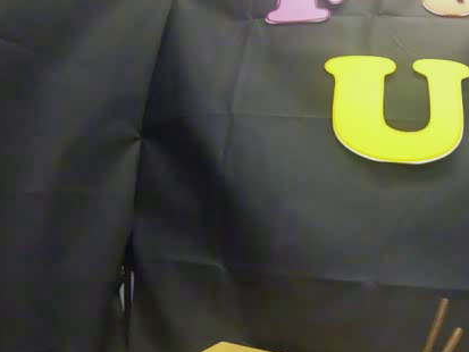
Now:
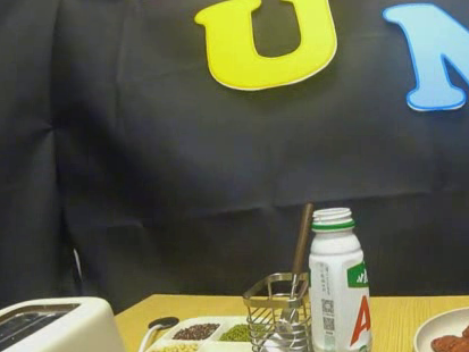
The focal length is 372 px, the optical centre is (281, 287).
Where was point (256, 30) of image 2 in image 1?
[386, 96]
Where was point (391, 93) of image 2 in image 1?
out of view
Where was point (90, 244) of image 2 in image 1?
[154, 272]
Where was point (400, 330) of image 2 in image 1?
out of view
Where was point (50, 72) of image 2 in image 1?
[151, 77]
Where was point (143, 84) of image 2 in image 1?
[260, 122]
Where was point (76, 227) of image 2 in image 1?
[144, 251]
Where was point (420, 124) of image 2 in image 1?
out of view
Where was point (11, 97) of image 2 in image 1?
[109, 93]
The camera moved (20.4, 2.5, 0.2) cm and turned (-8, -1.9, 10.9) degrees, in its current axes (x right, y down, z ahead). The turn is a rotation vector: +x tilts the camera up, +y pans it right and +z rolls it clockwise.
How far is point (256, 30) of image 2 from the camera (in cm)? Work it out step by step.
Same point in image 1: (386, 96)
Lens distortion: too large to triangulate
Estimated depth ≈ 59.7 cm
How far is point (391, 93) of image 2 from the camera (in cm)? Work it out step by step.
Same point in image 1: out of view, so can't triangulate
Estimated depth ≈ 57.4 cm
